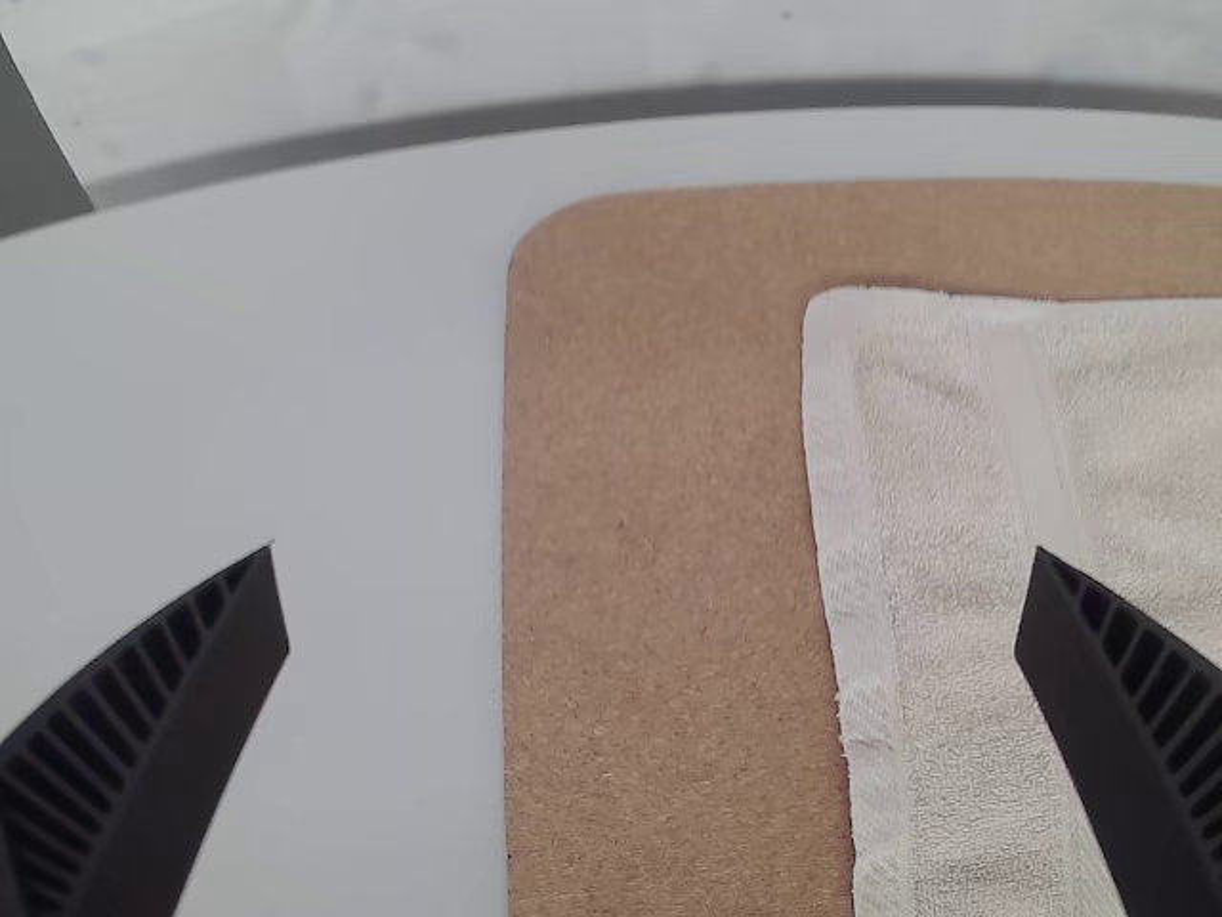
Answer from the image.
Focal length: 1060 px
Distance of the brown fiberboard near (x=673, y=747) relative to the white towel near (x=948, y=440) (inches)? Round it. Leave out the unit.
5
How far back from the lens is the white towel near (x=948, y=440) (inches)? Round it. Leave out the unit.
13
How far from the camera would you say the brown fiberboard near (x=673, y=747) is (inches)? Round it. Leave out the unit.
11
